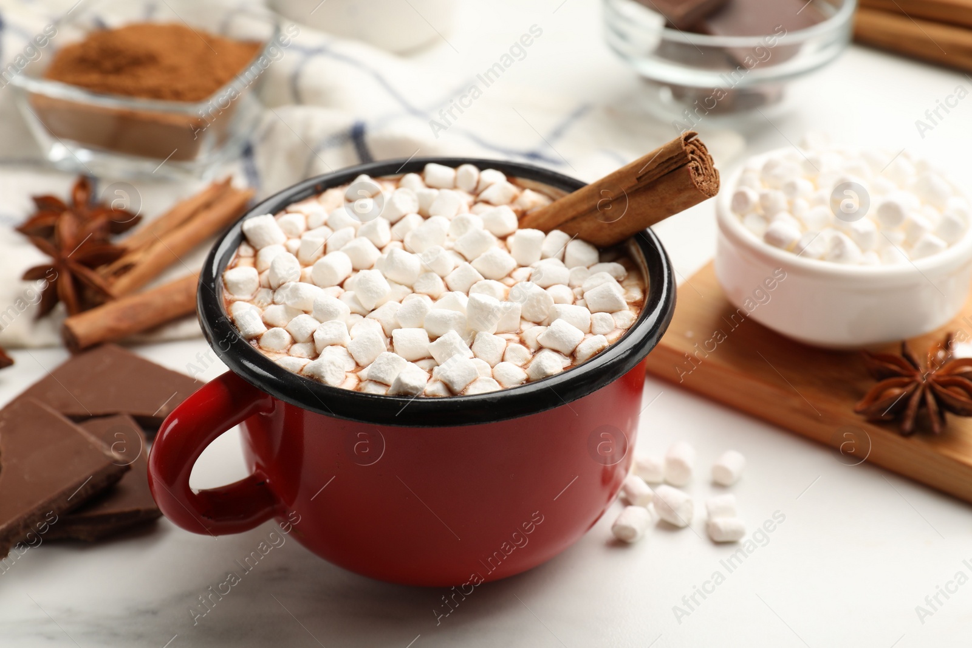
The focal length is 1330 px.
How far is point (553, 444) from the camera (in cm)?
26.0
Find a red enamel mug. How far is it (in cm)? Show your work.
Location: (413, 445)
Edge pixels: (149, 457), (635, 429)
Apparent size = √((635 - 149)² + (457 - 429)²) = 487 px
Physical size ≈ 9.6 cm
Depth = focal length · physical size / apparent size = 1330 · 9.6 / 487 = 26.2 cm
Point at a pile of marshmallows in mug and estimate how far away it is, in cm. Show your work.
Location: (425, 286)
Edge pixels: (223, 278), (641, 296)
Apparent size = √((641 - 223)² + (296 - 278)²) = 418 px
Physical size ≈ 8.8 cm
Depth = focal length · physical size / apparent size = 1330 · 8.8 / 418 = 28.0 cm
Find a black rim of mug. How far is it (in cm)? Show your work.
Location: (427, 406)
Edge pixels: (201, 317), (664, 332)
Apparent size = √((664 - 201)² + (332 - 317)²) = 463 px
Physical size ≈ 8.8 cm
Depth = focal length · physical size / apparent size = 1330 · 8.8 / 463 = 25.3 cm
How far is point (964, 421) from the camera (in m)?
0.32
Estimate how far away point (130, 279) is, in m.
0.38
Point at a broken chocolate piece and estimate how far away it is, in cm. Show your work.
Location: (113, 387)
Edge pixels: (27, 388), (197, 388)
Apparent size = 197 - 27 = 170 px
Physical size ≈ 4.3 cm
Depth = focal length · physical size / apparent size = 1330 · 4.3 / 170 = 33.6 cm
